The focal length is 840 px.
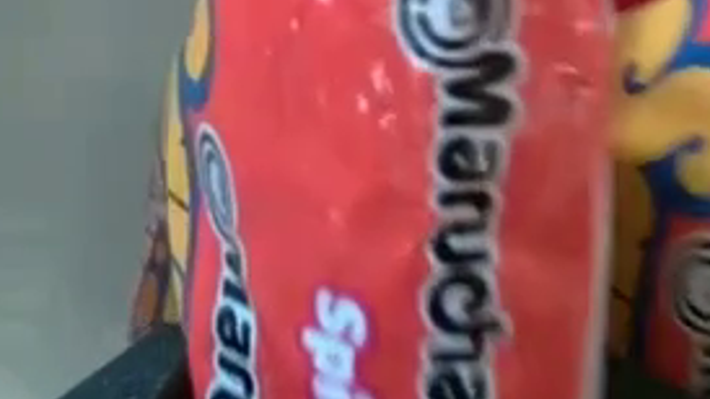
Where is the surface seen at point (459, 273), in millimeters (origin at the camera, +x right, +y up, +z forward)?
(8, -6, 68)

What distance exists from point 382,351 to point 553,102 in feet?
0.080

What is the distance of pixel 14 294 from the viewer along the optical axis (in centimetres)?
16.4

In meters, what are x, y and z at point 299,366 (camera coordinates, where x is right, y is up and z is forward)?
(-0.005, -0.015, 0.073)

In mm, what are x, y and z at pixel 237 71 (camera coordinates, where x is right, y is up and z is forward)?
(-11, 12, 77)

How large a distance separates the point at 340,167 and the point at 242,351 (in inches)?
0.78

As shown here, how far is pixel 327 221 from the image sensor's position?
7.1 centimetres

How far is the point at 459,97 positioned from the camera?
0.067 m

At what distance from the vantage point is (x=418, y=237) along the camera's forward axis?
0.068 m

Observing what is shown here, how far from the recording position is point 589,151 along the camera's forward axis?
0.228ft

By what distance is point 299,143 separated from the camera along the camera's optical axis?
0.238 feet

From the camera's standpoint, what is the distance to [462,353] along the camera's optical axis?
0.068 metres

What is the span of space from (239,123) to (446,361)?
0.028 meters

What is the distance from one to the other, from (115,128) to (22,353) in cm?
5.0

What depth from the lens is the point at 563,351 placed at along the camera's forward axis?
69mm

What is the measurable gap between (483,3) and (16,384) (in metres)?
0.137

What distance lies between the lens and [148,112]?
0.164 metres
